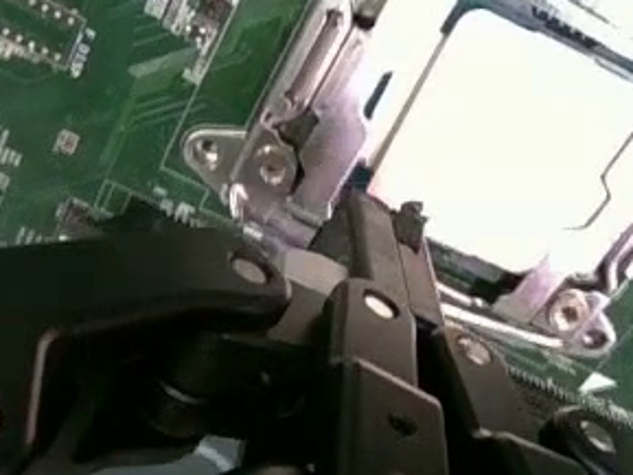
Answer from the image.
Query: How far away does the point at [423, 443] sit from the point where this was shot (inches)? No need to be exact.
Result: 3
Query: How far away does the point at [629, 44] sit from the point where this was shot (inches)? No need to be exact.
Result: 6
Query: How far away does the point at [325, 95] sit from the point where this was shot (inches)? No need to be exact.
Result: 6
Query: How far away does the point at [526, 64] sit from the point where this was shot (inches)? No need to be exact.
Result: 6
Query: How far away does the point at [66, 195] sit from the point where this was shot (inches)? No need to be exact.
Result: 7
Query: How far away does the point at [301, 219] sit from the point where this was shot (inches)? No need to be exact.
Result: 7
